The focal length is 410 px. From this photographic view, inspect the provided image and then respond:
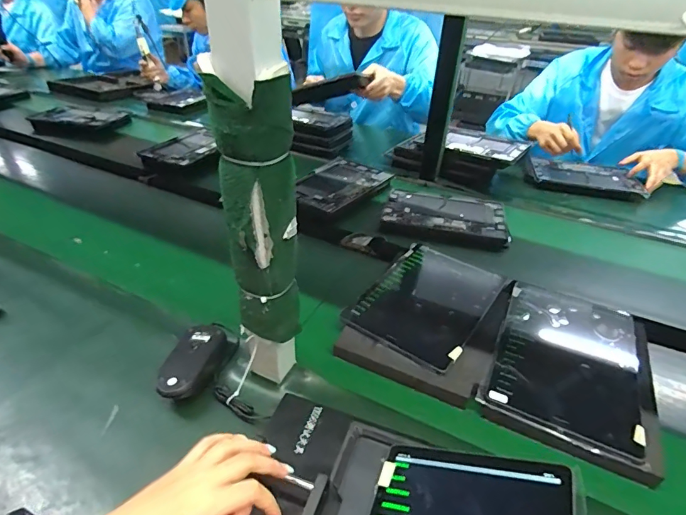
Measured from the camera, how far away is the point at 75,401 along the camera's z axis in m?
0.500

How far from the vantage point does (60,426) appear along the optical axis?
0.471 metres

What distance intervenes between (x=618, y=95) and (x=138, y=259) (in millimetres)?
1324

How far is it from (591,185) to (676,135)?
1.109 feet

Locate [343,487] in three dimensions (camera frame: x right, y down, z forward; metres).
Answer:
(0.000, 0.223, 0.401)

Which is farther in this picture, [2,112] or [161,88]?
[161,88]

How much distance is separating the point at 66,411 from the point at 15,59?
1896mm

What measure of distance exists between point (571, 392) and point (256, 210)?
0.431 metres

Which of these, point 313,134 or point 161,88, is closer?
point 313,134

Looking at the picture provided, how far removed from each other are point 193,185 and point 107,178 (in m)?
0.237

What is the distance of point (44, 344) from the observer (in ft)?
1.913

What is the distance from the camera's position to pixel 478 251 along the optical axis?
834 millimetres

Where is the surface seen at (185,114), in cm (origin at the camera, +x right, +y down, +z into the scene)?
(-52.5, -47.5, 137.2)

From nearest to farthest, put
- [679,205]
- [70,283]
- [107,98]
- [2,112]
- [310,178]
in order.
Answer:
[70,283], [310,178], [679,205], [2,112], [107,98]

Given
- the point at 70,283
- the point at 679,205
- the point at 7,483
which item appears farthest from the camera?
the point at 679,205

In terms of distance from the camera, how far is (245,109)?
31.4 cm

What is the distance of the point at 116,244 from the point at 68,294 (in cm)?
13.0

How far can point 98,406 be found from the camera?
1.621 feet

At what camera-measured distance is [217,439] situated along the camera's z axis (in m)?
0.368

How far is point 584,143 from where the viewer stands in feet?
4.053

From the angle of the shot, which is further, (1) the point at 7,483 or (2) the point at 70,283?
(2) the point at 70,283

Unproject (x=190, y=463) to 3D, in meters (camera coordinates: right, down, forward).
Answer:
(-0.129, 0.174, 0.349)

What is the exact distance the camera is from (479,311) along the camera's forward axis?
0.612 meters
